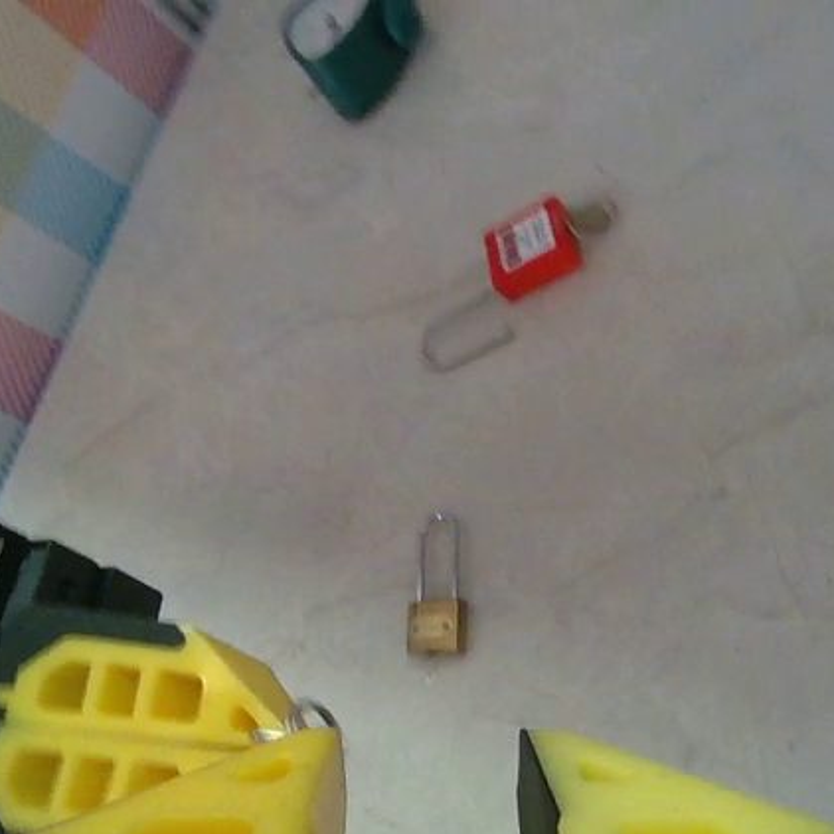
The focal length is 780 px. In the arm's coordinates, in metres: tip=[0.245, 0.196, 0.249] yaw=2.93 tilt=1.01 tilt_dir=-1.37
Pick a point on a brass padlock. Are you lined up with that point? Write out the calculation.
Brass padlock: at (435, 621)
Going straight down, the gripper lands at: (794, 809)
Gap right in the picture ≈ -0.142 m
Gap up in the picture ≈ 0.087 m
Picture right, in the arm's axes = (cos(yaw), sin(yaw)) = (cos(2.93), sin(2.93)) = (-0.978, 0.210)
Picture up, in the arm's axes = (-sin(yaw), cos(yaw)) = (-0.210, -0.978)
Move = gap right · picture right + gap up · picture up = -0.142 · (-0.978, 0.210) + 0.087 · (-0.210, -0.978) = (0.121, -0.115) m
Goal = tip + move = (0.245, 0.196) + (0.121, -0.115) = (0.366, 0.081) m
Length of the move = √(0.121² + (-0.115)²) = 0.167 m
Lined up (within 0.02 m)? 0.167 ≥ 0.02, so no
